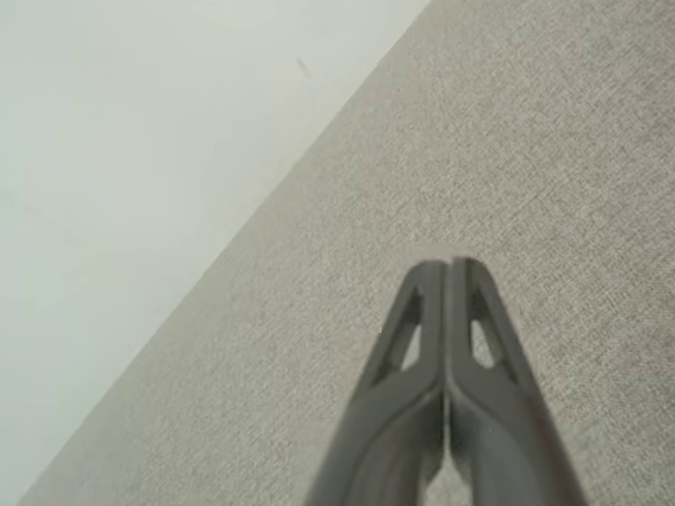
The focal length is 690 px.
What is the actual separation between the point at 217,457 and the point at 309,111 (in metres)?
0.40

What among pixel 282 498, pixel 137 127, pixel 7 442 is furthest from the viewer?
pixel 7 442

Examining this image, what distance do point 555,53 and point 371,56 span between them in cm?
38.1

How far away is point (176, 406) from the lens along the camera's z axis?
403 mm

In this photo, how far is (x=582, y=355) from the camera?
0.583 feet

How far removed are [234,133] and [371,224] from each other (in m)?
0.38

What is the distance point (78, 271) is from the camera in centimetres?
75.5

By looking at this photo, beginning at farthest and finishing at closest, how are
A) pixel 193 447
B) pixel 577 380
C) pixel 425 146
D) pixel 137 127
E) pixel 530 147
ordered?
pixel 137 127
pixel 193 447
pixel 425 146
pixel 530 147
pixel 577 380

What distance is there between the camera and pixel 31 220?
2.358 ft

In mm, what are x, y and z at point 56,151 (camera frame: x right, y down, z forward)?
(-249, -92, 676)

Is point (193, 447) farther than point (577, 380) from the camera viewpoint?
Yes

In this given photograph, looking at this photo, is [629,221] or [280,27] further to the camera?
[280,27]

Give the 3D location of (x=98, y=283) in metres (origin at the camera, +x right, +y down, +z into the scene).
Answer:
(-0.242, 0.031, 0.764)

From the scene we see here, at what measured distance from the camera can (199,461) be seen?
33.6 cm

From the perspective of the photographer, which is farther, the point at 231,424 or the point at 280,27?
the point at 280,27

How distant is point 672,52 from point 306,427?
7.44 inches

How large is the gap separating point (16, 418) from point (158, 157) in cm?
40.4

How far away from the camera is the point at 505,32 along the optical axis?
0.976ft

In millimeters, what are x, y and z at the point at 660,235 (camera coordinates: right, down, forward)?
(87, -5, 173)

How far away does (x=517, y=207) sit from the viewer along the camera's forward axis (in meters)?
0.23

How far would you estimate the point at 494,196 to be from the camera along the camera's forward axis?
0.788 feet

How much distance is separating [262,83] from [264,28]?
0.162ft

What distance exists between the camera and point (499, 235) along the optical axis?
227mm
